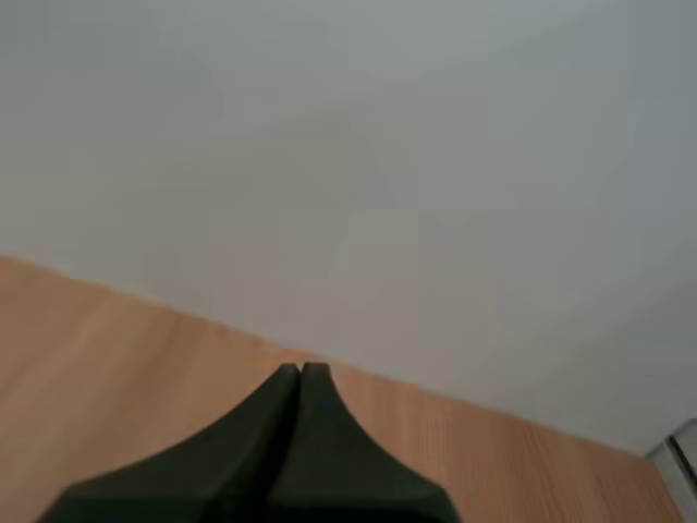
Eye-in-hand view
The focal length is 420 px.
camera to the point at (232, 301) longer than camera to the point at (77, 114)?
yes
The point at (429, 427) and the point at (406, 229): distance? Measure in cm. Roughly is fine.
24
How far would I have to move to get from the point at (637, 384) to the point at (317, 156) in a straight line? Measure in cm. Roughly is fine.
41
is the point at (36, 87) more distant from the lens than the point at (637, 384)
no
